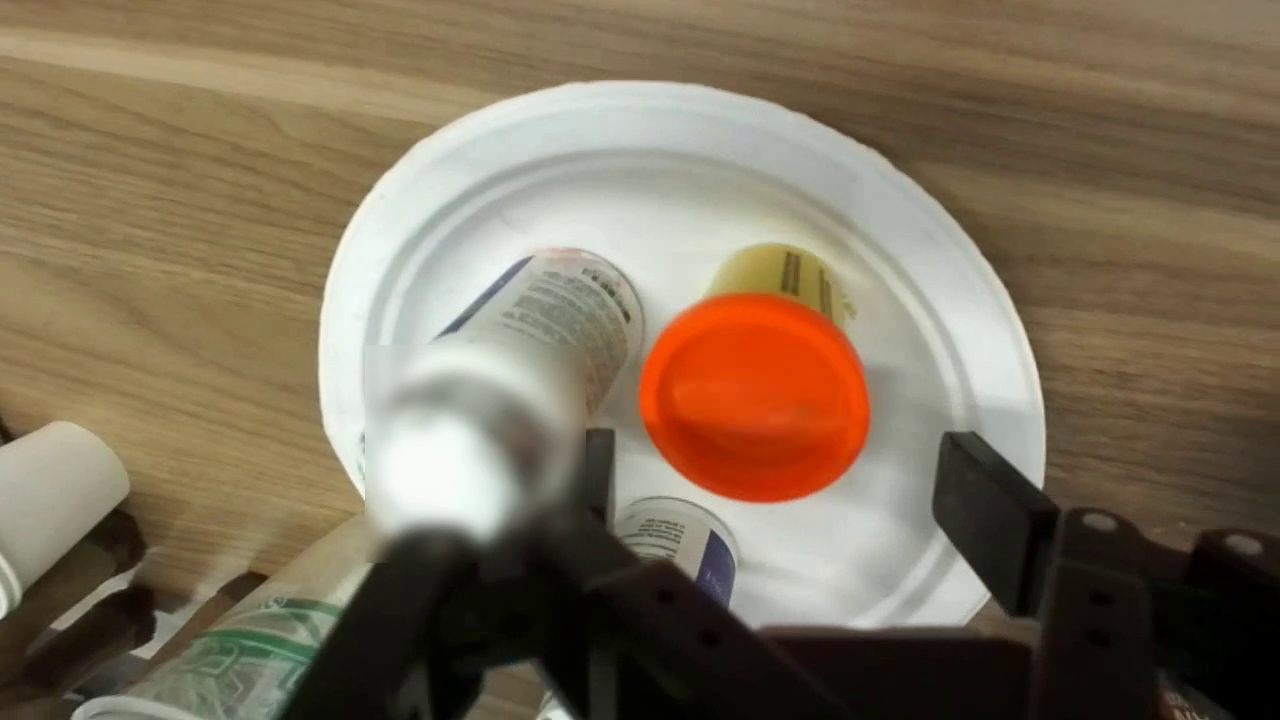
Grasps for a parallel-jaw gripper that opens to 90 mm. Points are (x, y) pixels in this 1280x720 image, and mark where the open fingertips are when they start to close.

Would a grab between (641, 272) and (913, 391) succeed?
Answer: Yes

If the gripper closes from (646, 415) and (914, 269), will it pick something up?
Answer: No

